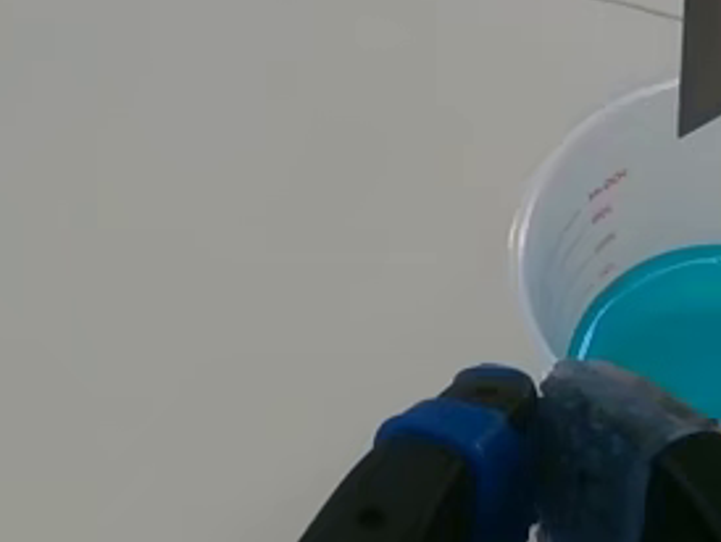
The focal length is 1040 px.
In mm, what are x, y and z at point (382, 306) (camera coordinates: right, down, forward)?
(7, 11, 305)

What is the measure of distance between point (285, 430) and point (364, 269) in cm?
5.5

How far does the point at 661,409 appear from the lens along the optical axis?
0.106m

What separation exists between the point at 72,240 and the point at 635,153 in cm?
19.1

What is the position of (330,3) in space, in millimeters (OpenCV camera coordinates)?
(-10, -93, 377)

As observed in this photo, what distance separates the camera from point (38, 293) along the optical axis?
335 mm

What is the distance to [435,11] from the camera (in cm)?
36.4

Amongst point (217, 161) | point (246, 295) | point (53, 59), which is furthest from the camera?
point (53, 59)

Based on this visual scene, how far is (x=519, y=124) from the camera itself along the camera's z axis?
1.086 ft

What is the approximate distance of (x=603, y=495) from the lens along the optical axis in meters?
0.106

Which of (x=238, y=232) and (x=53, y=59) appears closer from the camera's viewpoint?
(x=238, y=232)

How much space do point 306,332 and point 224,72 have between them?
111mm

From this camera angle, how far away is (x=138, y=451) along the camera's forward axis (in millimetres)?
297

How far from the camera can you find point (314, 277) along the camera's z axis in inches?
12.44

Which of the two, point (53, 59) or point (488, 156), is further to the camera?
point (53, 59)

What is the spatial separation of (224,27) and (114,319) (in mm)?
119

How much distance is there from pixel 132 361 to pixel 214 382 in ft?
0.091

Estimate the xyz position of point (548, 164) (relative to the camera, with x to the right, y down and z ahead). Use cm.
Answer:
(4.0, -2.2, 21.8)

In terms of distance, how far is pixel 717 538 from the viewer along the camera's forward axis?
0.084 m

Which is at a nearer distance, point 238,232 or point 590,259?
point 590,259

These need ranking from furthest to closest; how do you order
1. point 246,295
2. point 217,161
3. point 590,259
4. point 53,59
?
1. point 53,59
2. point 217,161
3. point 246,295
4. point 590,259

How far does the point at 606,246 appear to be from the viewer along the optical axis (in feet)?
0.817

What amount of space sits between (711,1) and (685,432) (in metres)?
0.069
